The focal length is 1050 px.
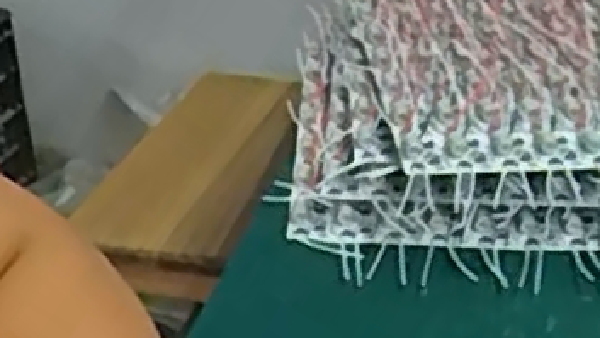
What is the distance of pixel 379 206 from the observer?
0.516m

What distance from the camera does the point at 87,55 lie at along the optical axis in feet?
5.352

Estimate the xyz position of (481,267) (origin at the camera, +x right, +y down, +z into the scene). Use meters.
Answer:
(0.084, 0.046, 0.482)

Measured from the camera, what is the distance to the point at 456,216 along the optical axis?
20.03 inches

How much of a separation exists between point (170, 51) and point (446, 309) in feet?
3.838

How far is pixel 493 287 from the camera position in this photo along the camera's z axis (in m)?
0.472

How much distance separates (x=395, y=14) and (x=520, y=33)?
0.080 meters

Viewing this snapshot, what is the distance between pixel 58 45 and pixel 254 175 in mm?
690

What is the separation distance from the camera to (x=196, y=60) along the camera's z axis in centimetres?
155.0

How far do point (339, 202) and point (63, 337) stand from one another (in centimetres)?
23.3

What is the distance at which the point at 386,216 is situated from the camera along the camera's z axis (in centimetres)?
51.0

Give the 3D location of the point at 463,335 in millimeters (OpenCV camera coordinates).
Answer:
(70, 71, 441)

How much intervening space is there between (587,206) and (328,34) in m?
0.248

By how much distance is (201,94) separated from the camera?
1.164 metres

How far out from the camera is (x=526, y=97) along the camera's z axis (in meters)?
0.554

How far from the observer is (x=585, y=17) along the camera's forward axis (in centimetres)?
64.2

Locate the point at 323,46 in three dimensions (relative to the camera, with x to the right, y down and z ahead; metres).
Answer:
(0.016, -0.078, 0.682)

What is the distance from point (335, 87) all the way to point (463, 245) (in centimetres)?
15.4
